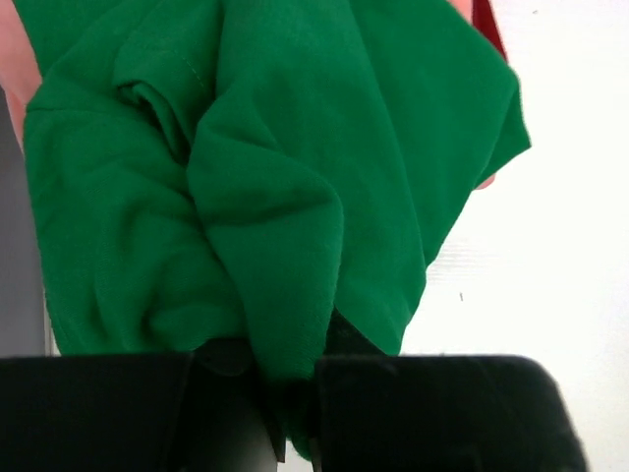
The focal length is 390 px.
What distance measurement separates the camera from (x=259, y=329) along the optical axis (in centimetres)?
9.2

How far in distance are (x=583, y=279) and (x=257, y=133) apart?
28.2cm

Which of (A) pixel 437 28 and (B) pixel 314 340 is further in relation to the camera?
(A) pixel 437 28

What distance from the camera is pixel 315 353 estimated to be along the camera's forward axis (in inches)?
3.21

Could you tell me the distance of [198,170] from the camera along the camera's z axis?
0.419 feet

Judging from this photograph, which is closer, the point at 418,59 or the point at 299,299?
the point at 299,299

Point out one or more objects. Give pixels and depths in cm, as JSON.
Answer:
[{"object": "green t-shirt", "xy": [246, 197], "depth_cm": 11.9}]

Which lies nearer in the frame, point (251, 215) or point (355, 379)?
point (355, 379)

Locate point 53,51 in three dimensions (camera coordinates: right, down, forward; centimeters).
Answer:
(-10.8, -7.8, 15.6)

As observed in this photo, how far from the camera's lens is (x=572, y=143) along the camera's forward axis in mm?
268

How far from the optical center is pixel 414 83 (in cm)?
17.6

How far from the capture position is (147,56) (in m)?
0.145

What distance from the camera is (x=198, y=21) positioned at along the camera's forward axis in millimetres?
155

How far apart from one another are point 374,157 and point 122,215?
9.5 cm

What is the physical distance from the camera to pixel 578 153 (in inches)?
10.62

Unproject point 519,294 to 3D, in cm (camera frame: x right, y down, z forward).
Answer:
(15.2, 4.0, 28.6)

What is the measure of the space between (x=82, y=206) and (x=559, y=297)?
12.40 inches

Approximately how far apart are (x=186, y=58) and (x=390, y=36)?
0.294ft
